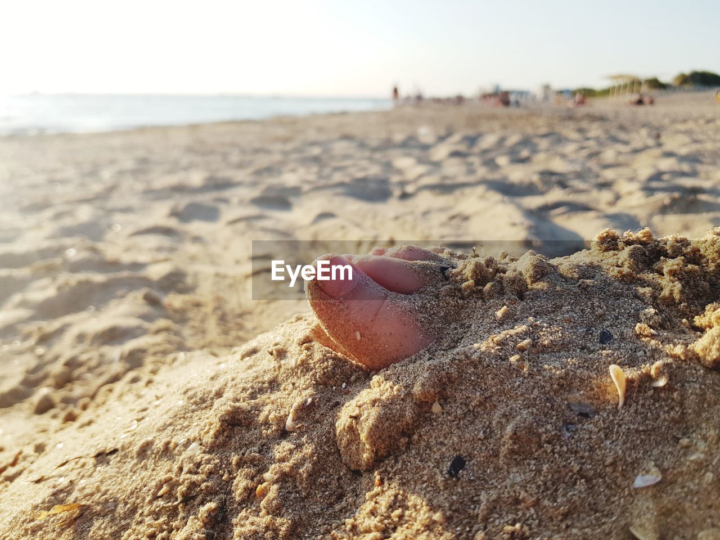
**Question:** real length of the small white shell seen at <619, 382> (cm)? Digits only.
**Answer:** 1.7

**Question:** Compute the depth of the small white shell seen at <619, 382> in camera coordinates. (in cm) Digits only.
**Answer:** 22.7

